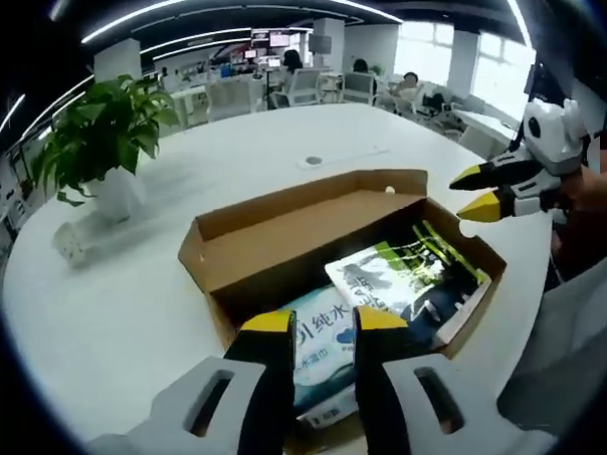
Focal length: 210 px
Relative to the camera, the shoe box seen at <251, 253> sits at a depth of 22.2 centimeters.
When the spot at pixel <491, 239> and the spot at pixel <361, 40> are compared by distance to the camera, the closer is the spot at pixel <491, 239>.
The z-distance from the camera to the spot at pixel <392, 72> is 405.3 centimeters.
